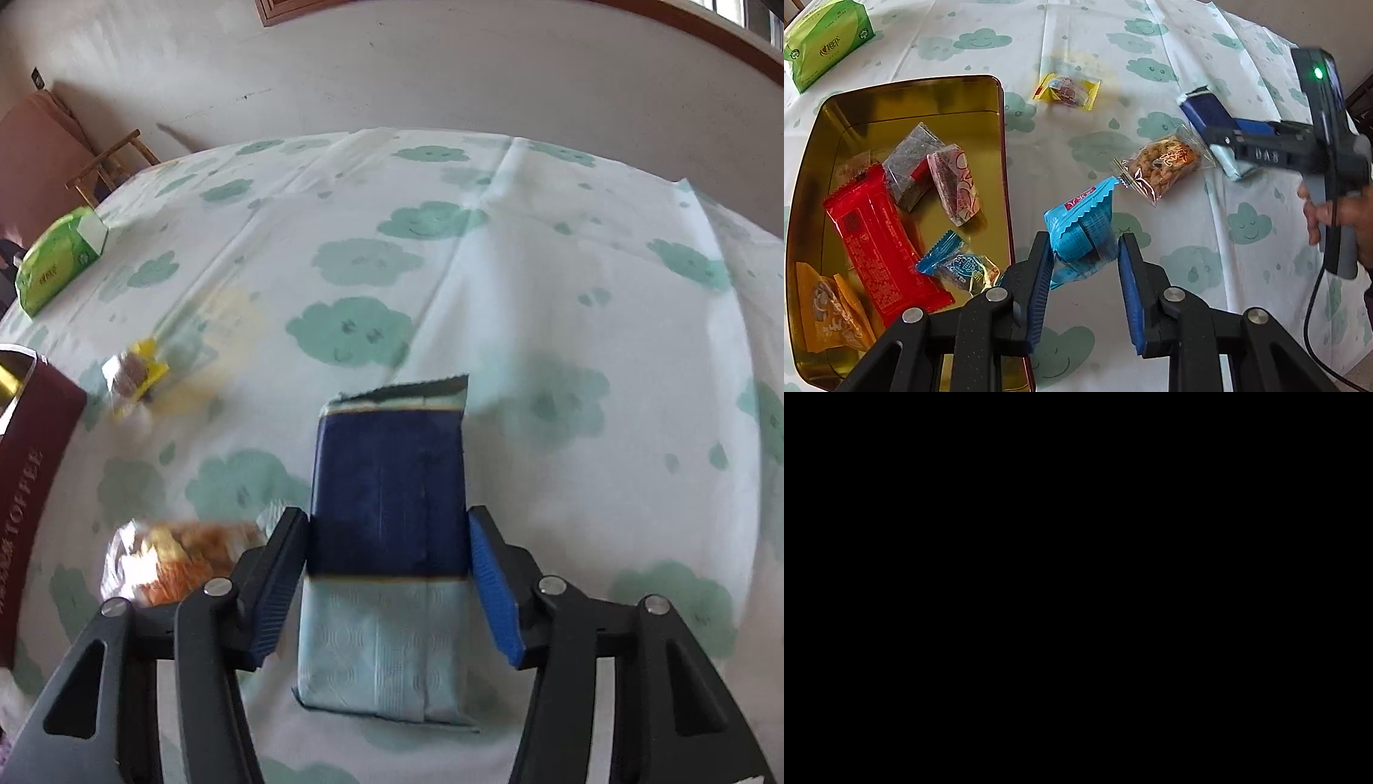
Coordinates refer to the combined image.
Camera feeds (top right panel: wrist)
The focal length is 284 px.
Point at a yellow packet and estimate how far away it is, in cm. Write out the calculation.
Position in the image: (1068, 92)
Endpoints: (1063, 104), (1069, 76)
Size in pixels = sqrt((1069 - 1063)^2 + (104 - 76)^2) = 29 px
Real size: about 2.8 cm
Distance = focal length * real size / size in pixels = 284 * 2.8 / 29 = 27.4 cm
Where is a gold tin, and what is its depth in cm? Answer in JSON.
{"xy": [913, 105], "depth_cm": 21.3}
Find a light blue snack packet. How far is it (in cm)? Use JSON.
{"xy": [1083, 220], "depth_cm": 10.7}
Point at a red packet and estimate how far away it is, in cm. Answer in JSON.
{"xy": [881, 248], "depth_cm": 15.0}
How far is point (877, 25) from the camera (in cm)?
28.2
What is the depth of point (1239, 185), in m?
0.27
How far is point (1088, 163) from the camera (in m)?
0.25
